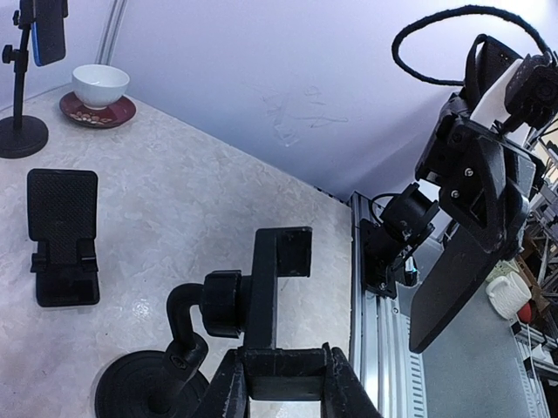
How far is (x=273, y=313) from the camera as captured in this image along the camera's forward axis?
94 mm

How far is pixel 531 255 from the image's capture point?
9.377 feet

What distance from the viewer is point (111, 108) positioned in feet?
1.728

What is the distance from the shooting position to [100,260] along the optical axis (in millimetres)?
307

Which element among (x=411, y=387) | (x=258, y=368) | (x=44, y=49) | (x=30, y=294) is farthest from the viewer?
(x=411, y=387)

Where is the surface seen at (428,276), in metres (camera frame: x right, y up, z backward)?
(0.128, -0.058, -0.241)

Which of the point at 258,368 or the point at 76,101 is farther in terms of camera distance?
the point at 76,101

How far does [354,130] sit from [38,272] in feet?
2.079

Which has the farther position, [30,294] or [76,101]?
[76,101]

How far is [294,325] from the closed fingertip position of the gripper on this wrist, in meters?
0.287

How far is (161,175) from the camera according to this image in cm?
46.8

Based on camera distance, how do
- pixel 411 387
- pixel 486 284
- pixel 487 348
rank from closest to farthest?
pixel 411 387
pixel 487 348
pixel 486 284

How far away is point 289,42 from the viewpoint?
585 millimetres

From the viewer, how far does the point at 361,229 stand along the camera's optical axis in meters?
0.606

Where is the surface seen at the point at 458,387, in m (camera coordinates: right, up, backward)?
(0.286, -0.286, -0.380)

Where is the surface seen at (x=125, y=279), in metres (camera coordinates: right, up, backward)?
(-0.170, -0.077, -0.307)

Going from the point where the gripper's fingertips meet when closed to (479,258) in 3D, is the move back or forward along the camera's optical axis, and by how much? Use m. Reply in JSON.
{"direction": "forward", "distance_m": 0.071}

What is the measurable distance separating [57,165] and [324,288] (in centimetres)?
44.0

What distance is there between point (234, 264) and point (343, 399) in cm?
34.9

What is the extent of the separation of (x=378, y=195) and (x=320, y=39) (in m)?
0.391

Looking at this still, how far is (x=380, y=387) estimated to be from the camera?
33.6 centimetres

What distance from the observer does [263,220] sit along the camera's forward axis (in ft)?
1.635

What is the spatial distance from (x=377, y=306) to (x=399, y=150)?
37.4 cm

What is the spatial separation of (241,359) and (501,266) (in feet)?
2.793

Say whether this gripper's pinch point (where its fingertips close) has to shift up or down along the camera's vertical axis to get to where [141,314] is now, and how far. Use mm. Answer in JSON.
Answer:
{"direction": "down", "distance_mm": 58}

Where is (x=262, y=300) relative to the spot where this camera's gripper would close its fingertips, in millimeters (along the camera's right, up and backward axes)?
(-7, 21, -4)

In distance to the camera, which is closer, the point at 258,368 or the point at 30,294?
the point at 258,368
